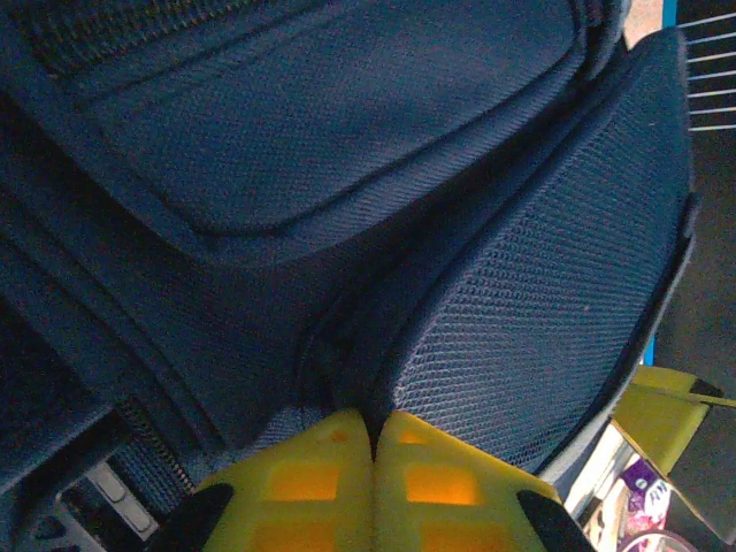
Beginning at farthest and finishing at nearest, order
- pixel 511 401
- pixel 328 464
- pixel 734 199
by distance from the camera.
1. pixel 734 199
2. pixel 511 401
3. pixel 328 464

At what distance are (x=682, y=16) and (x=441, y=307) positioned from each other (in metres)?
0.583

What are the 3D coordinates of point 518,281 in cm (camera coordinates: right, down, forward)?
(4.0, 0.2, 11.8)

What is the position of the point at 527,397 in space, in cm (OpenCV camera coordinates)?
(4.7, 3.6, 13.1)

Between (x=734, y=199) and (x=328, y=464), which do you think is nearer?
(x=328, y=464)

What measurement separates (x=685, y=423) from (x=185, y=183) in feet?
0.706

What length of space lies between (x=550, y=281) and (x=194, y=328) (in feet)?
0.312

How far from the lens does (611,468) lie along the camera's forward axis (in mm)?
554

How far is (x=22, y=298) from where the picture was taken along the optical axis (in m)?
0.073

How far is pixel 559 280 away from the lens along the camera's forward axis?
130 millimetres

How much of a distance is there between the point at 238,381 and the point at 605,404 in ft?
0.432

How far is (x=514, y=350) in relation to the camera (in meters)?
0.123

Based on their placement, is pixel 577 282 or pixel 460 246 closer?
pixel 460 246

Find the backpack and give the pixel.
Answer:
[345,138]

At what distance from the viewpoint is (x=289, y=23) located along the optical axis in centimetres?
8.5

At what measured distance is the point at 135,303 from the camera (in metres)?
0.083

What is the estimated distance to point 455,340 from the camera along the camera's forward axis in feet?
0.348

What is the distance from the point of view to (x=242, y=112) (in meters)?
0.084
